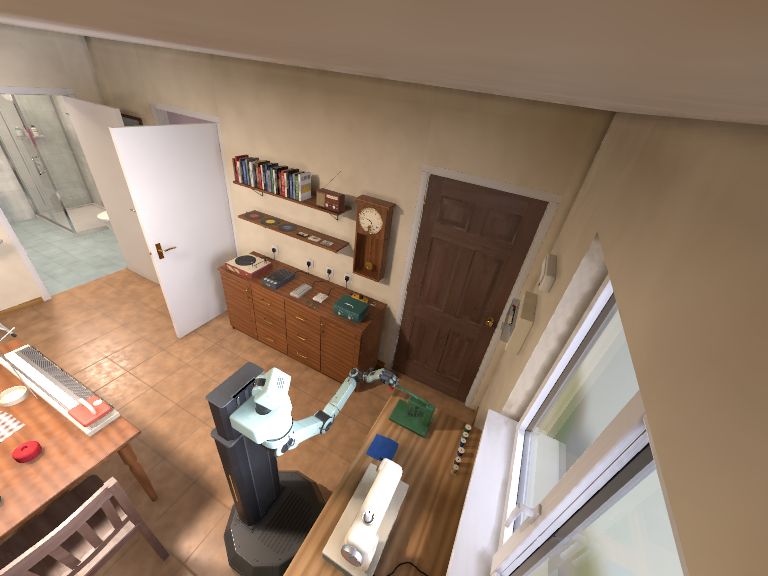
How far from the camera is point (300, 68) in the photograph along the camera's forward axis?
2231mm

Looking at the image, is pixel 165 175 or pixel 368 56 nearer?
pixel 368 56

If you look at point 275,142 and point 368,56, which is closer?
point 368,56

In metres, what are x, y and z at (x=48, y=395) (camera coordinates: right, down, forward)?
(-1.892, 0.606, 1.761)

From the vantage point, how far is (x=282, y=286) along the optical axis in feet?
9.485

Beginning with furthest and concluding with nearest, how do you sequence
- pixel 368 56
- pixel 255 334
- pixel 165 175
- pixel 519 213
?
pixel 255 334, pixel 165 175, pixel 519 213, pixel 368 56

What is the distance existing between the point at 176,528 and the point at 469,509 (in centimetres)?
191.0

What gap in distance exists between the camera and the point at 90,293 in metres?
3.679

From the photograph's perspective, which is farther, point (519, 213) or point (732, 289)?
point (519, 213)

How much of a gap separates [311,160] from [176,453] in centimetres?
247.4

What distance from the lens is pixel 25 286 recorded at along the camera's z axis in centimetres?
330.0

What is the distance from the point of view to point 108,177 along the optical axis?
11.027 ft

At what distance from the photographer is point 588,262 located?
111.9cm

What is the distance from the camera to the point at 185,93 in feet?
9.222

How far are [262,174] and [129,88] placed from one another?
1.919 m

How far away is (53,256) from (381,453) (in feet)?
17.216

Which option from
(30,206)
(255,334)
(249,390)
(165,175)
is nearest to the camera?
(249,390)

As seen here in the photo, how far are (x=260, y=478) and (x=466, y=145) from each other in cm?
227.2

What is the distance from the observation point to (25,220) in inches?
192.86

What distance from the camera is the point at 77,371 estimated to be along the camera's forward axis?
280.2cm

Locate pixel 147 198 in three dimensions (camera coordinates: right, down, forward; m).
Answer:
(-1.913, -0.724, 2.526)

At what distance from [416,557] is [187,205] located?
10.188 ft

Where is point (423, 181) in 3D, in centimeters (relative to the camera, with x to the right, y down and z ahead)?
(27.8, -75.1, 220.0)
